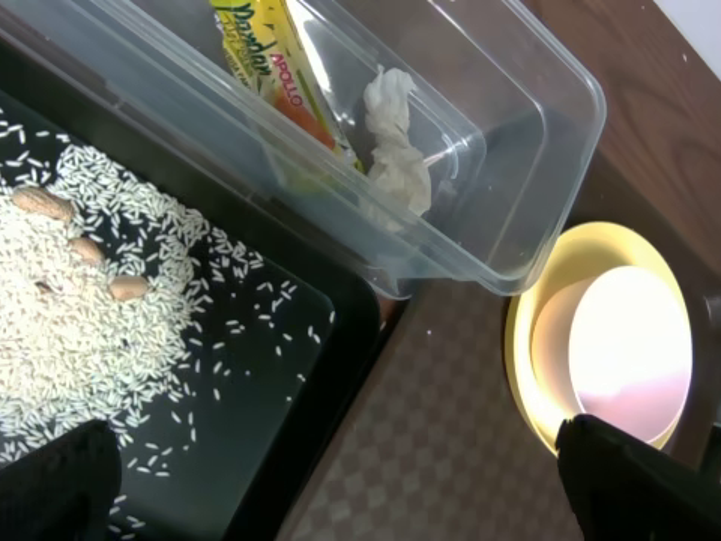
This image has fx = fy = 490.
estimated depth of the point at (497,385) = 349 mm
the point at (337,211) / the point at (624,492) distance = 190 mm
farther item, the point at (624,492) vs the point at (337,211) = The point at (337,211)
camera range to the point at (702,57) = 486 mm
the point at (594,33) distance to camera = 425 mm
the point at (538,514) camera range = 356 mm
